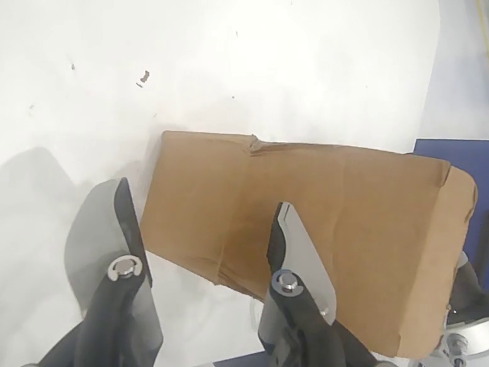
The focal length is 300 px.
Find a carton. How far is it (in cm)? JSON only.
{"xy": [360, 231], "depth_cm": 12.7}
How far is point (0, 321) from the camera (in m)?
0.159
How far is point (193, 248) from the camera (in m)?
0.169
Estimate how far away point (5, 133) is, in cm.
14.7
